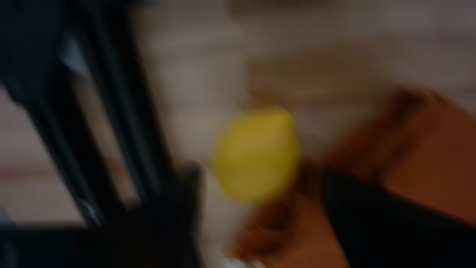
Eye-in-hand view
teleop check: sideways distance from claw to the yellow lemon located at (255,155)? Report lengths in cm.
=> 0.3 centimeters to the left
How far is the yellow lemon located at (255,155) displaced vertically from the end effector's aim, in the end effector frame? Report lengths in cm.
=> 0.8 centimeters up
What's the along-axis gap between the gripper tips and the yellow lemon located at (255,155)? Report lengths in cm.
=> 0.8 centimeters
